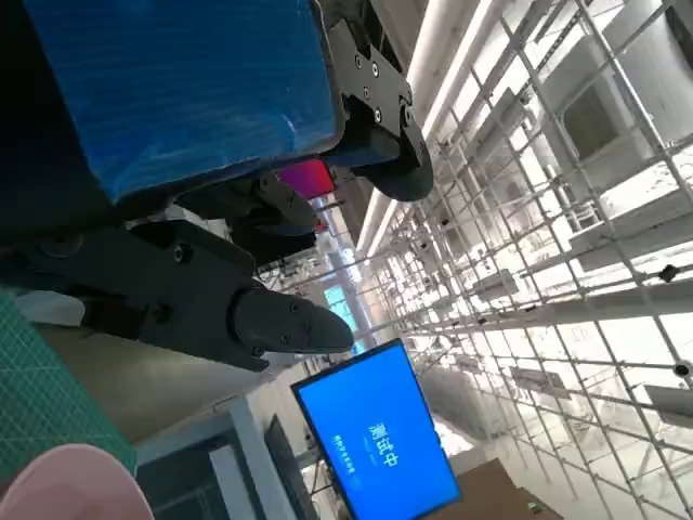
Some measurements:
Please verify whether the lens is less than 200 centimetres from the spot at (198, 464). -> yes
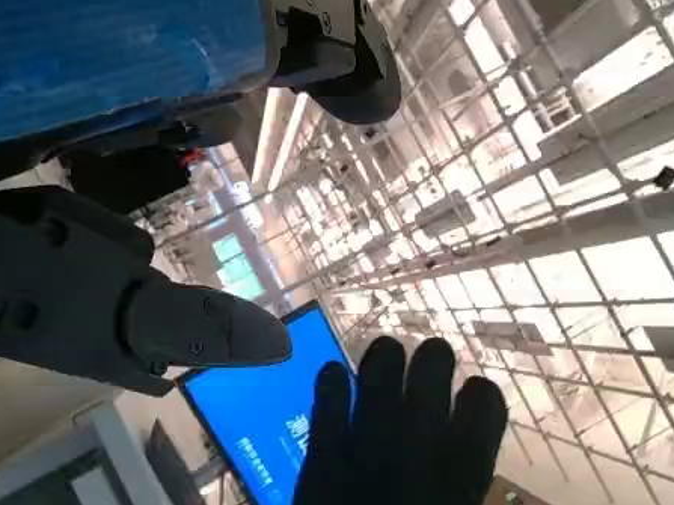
Please verify whether the lens is less than 700 centimetres from the spot at (661, 62). -> yes
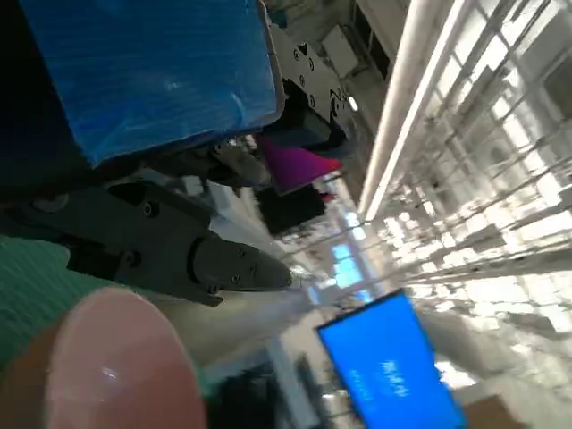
Please verify whether the lens is less than 200 centimetres from the spot at (429, 380). -> yes
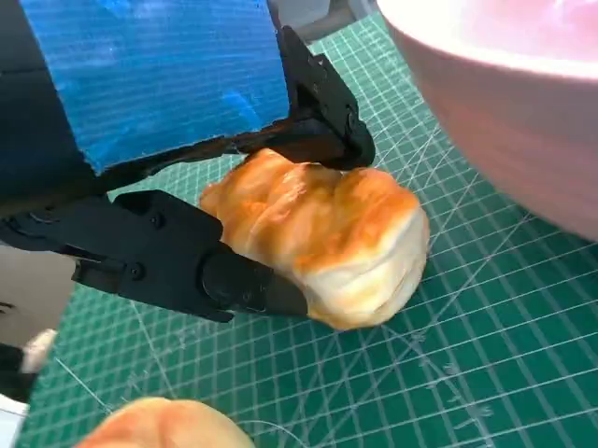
Please verify whether the lens is less than 22 centimetres from the spot at (242, 275). -> yes
